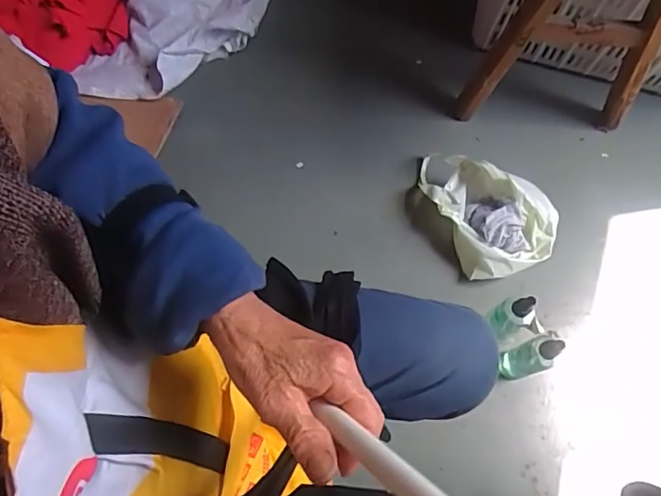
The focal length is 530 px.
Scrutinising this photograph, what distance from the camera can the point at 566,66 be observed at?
115.9 cm

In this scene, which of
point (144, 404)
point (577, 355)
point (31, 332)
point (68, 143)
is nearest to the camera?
point (31, 332)

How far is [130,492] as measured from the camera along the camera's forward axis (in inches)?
13.56

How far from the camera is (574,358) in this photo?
945 mm

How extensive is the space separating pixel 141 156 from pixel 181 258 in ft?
0.289

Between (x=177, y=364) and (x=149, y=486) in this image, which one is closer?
(x=149, y=486)

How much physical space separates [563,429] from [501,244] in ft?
1.080

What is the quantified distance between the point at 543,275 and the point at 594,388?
21.8 cm

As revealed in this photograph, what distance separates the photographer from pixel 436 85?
1157 millimetres

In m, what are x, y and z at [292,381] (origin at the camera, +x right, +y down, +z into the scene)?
(-0.022, 0.078, 0.309)

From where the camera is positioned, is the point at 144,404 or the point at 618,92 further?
the point at 618,92

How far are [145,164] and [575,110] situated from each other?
102.7cm

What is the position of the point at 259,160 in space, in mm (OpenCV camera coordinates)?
(-157, -194, 1175)

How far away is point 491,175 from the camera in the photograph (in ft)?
3.170

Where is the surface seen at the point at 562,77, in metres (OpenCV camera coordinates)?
(0.516, -0.378, 1.177)

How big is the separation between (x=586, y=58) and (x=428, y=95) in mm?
331

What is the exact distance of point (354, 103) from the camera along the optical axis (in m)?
1.187

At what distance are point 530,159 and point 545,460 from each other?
59.2 cm

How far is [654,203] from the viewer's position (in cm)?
105.4

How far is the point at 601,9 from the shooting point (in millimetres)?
1028

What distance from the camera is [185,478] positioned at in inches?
15.10

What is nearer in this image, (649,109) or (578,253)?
(578,253)

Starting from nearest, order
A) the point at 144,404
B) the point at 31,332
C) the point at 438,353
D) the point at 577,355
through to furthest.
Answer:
the point at 31,332
the point at 144,404
the point at 438,353
the point at 577,355
